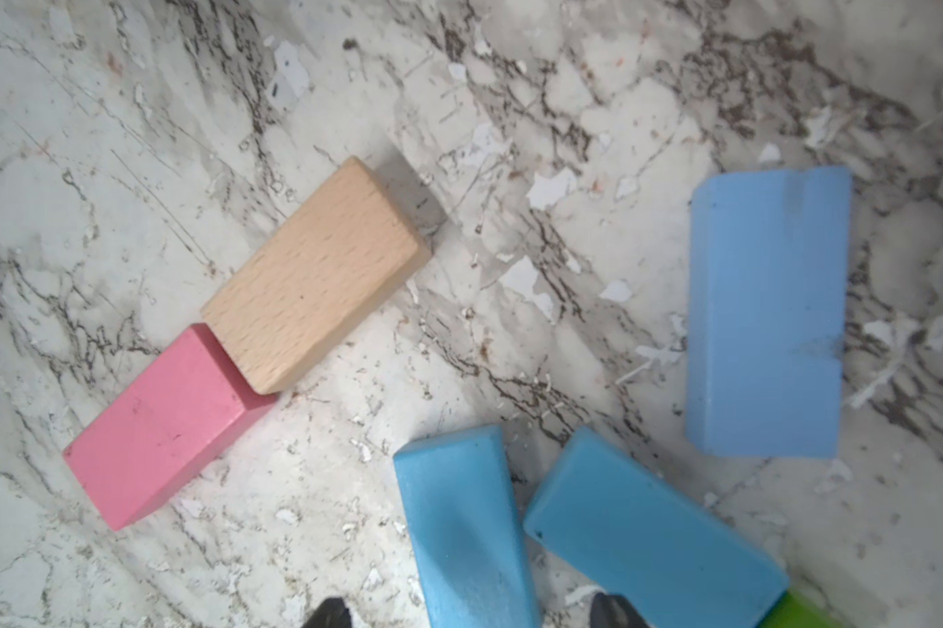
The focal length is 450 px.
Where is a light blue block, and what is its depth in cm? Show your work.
Pixel: (455, 479)
Endpoints: (416, 563), (524, 540)
Span in pixels = √((524 − 416)² + (563 − 540)²) = 110 px
Real span ≈ 3.0 cm
Depth = focal length × real span / span in pixels = 450 × 3.0 / 110 = 12.3 cm
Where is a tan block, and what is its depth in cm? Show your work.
Pixel: (347, 249)
Endpoints: (230, 356), (393, 204)
Span in pixels = √((393 − 230)² + (356 − 204)²) = 223 px
Real span ≈ 6.0 cm
Depth = focal length × real span / span in pixels = 450 × 6.0 / 223 = 12.1 cm
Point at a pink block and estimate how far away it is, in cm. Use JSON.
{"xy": [185, 409], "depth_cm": 13.0}
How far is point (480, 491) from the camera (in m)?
0.118
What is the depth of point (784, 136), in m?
0.113
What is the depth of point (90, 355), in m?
0.151
